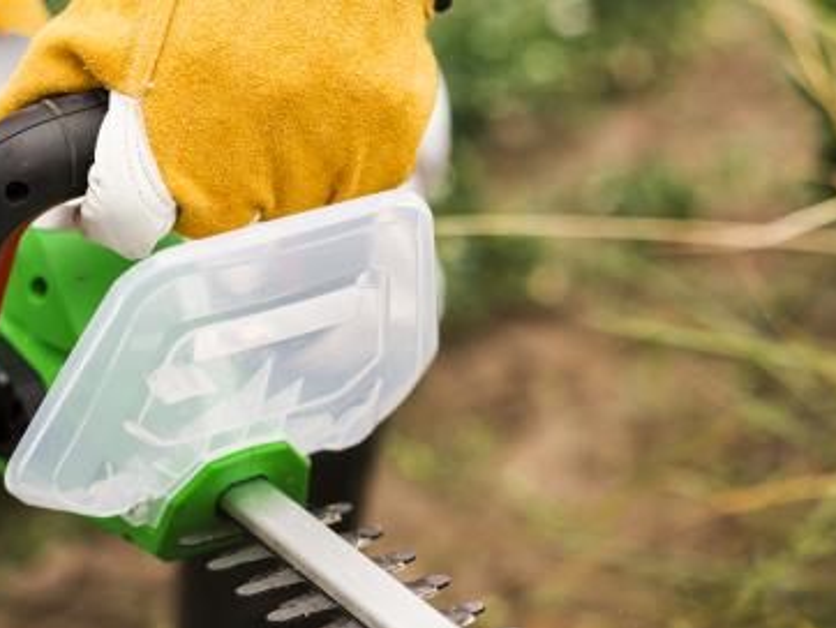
Of the translucent blade cover seen at [236, 354] and the point at [453, 368], the one farther from the camera is the point at [453, 368].
The distance of the point at [220, 42] from the translucent blade cover seen at [236, 354] is about 0.12 m.
Seen from the camera, the green plastic housing seen at [63, 319] lies at a depth of 1.03 m.
The point at [220, 42] appears at a camera distance of 0.91 m.
The point at [490, 458] sits 1.66 m from the camera.
In this image, the depth of the point at [633, 359] is roughly 1.74 m.
